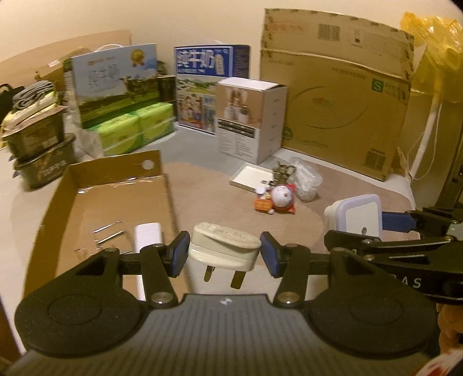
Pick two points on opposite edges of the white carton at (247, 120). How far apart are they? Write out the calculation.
Actual span ≈ 17.5 cm
Edge pixels: (215, 117), (283, 125)
Apparent span = √((283 − 215)² + (125 − 117)²) = 68 px
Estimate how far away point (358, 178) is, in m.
0.471
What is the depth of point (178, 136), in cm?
63.8
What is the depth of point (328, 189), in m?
0.435
